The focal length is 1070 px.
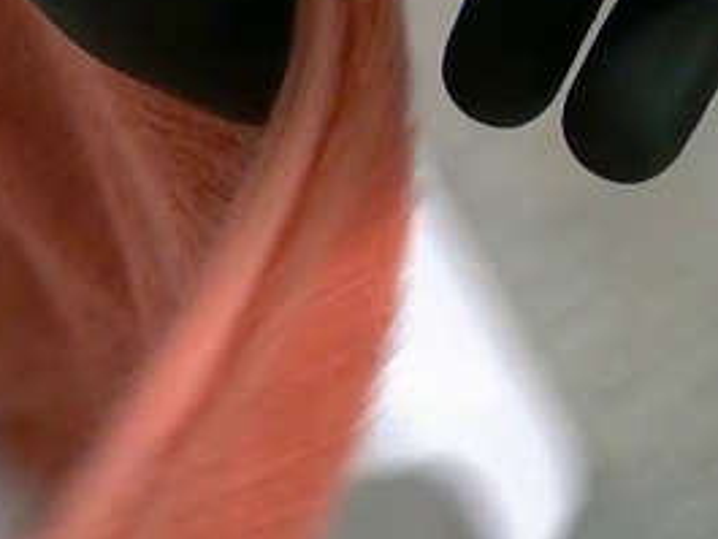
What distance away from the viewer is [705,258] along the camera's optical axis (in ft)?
2.328

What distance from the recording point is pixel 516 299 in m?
0.786

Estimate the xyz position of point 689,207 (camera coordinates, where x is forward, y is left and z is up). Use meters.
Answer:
(0.702, -0.223, 0.042)

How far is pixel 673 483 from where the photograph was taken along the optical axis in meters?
0.782

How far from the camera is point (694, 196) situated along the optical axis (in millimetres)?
697

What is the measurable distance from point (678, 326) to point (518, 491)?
0.162 m

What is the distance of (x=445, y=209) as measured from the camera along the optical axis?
77.9 cm

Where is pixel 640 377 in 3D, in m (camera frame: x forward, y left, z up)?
(0.762, -0.204, -0.079)

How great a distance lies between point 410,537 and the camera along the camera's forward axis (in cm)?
48.5

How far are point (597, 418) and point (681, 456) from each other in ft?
0.220

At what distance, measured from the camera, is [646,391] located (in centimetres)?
76.5

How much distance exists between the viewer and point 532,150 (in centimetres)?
73.8

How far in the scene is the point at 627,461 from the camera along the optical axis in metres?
0.793

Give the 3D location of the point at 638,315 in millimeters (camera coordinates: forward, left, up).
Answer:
(747, -199, -33)
